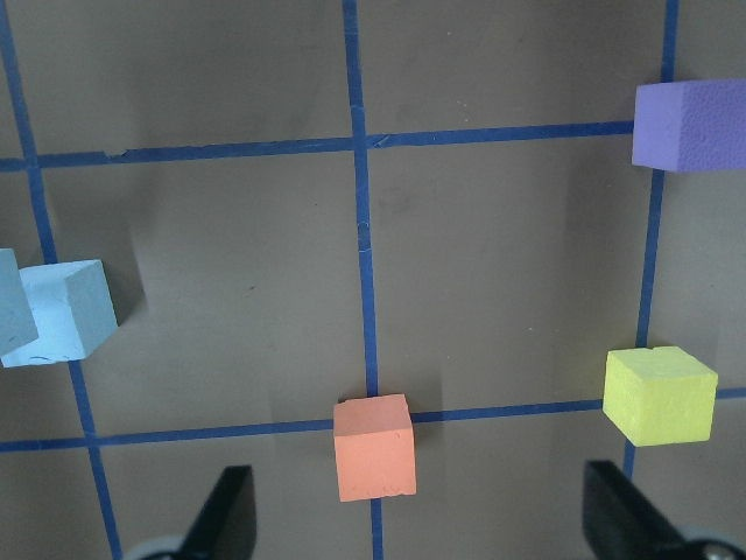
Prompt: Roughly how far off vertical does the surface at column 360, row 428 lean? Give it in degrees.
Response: About 3°

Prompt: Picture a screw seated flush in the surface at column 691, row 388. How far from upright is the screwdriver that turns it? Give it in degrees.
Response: About 5°

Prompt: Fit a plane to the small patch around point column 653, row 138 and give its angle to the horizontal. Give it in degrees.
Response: About 90°

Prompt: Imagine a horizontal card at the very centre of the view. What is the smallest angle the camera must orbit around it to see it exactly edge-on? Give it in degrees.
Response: About 73°

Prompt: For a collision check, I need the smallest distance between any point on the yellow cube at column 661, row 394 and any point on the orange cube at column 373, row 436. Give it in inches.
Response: About 6.8 inches

